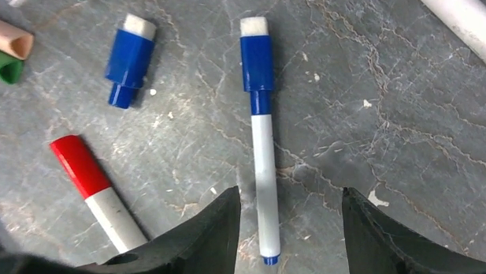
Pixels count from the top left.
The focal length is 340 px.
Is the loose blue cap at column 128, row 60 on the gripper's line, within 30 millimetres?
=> No
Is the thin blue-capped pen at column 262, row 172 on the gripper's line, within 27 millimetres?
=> Yes
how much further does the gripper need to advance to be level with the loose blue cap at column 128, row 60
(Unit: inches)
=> About 1.7 inches along the axis.
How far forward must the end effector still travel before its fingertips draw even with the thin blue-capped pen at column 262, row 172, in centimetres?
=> That'd be 1.1 centimetres.
